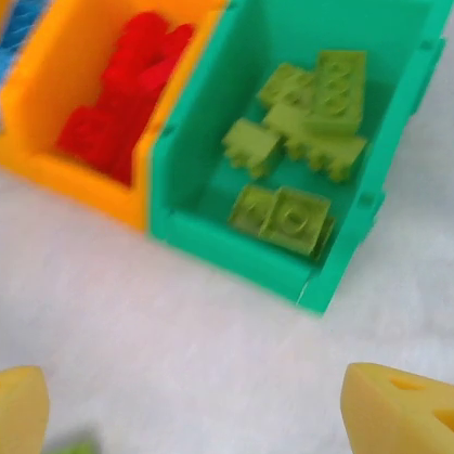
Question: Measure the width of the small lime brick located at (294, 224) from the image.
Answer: about 3.1cm

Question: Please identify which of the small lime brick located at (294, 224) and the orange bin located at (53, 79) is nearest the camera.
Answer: the small lime brick

